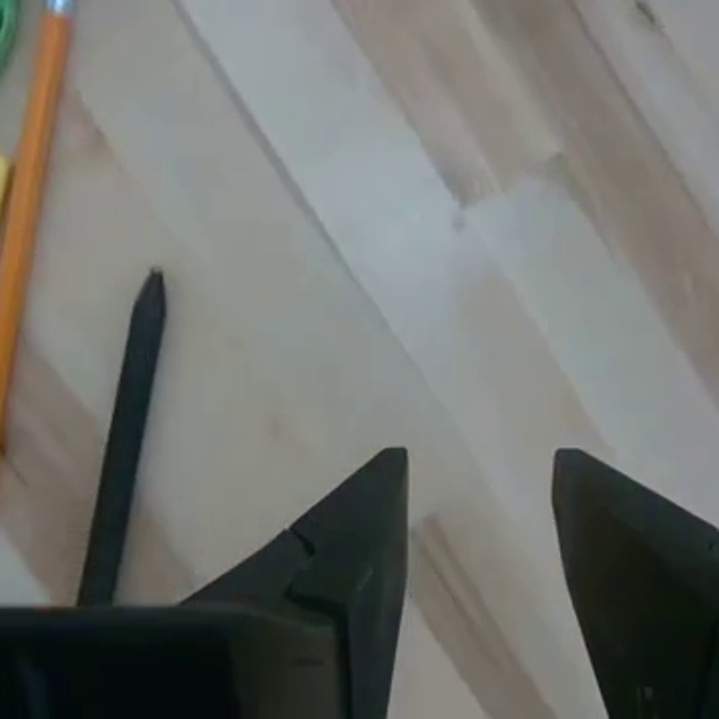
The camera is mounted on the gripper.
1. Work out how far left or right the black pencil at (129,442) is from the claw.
4.0 inches to the left.
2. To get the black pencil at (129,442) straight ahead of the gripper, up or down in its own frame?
The gripper should go down.
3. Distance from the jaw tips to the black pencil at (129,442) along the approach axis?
3.3 inches in the pointing direction.
